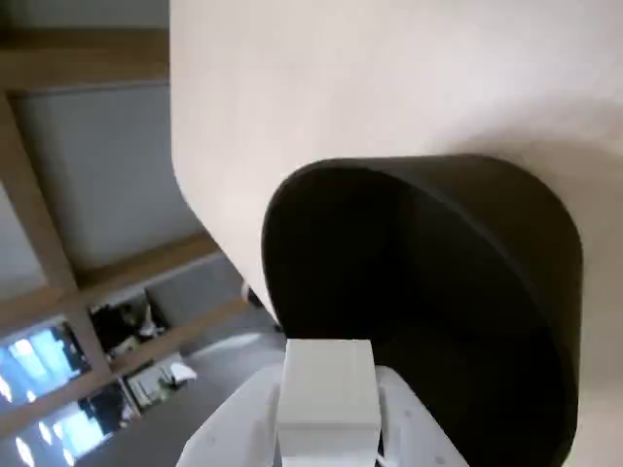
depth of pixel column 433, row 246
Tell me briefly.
It's 8.5 in away.
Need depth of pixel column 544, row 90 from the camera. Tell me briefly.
I'd estimate 5.8 in.
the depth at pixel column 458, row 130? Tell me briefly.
That's 7.0 in.
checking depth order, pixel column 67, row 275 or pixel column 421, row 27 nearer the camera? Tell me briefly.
The nearer one is pixel column 421, row 27.
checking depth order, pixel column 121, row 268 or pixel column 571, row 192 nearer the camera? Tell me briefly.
Pixel column 571, row 192, I think.
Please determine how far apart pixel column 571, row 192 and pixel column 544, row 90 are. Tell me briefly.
Just about 1.8 in.
